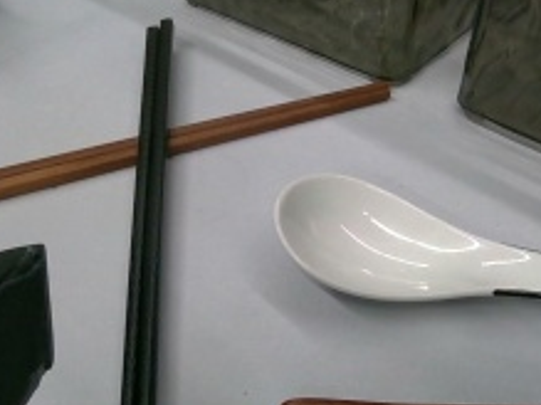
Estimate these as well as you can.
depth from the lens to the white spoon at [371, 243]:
16.9 centimeters
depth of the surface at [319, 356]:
15.3 centimeters
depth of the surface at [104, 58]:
28.0 centimeters
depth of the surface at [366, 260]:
16.8 centimeters
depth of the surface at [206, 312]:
16.7 centimeters
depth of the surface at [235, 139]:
22.3 centimeters
